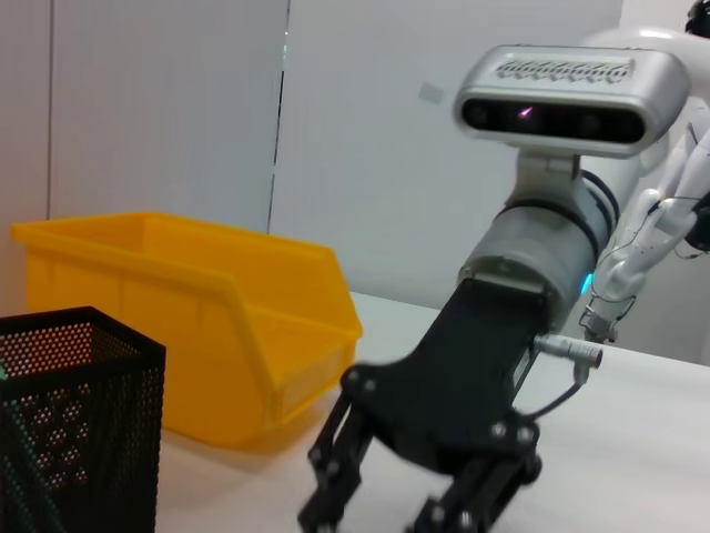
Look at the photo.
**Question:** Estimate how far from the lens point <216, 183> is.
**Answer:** 77.2cm

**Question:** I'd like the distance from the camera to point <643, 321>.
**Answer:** 226.6cm

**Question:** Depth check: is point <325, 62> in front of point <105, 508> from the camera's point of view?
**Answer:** No

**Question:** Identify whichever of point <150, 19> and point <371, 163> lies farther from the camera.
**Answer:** Point <371, 163>

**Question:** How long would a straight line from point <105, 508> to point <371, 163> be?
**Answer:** 63.7cm

